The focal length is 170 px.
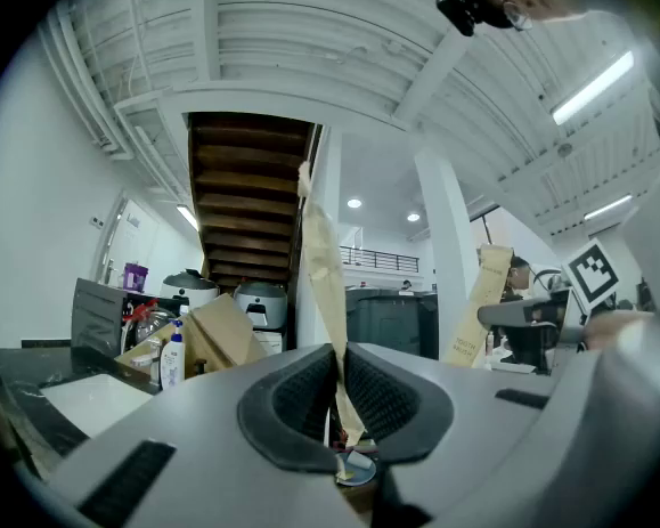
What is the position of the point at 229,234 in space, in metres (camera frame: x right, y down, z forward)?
(-1.322, -0.387, 2.087)

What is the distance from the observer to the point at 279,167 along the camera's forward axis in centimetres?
157.4

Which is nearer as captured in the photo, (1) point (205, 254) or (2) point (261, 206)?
(2) point (261, 206)

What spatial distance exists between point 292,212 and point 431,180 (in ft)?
4.741

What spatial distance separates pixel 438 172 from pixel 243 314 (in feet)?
5.634

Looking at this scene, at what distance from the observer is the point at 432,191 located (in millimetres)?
1186

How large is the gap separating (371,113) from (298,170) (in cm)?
87.6

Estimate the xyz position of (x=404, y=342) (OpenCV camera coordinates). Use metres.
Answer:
(0.455, 0.491, 0.955)

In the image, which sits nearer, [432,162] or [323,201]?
[323,201]

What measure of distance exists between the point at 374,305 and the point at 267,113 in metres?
1.660

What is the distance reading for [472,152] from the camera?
4.719 feet

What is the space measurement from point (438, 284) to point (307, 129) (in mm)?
1772

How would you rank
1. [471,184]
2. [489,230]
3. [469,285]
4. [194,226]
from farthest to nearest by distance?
[489,230] → [194,226] → [471,184] → [469,285]

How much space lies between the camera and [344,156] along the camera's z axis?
281.5cm

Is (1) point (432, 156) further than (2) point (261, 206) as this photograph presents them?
No

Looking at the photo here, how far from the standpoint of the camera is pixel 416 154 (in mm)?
1381

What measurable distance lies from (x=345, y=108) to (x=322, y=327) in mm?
1550

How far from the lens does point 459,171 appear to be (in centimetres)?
150.7

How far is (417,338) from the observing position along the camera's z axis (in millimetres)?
1025

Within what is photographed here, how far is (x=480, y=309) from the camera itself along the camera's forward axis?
0.630 feet

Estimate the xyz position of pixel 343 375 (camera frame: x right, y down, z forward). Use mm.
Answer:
(8, 72, 99)

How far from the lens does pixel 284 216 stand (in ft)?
6.518

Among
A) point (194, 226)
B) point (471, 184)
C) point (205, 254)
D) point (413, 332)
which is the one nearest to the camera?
point (413, 332)
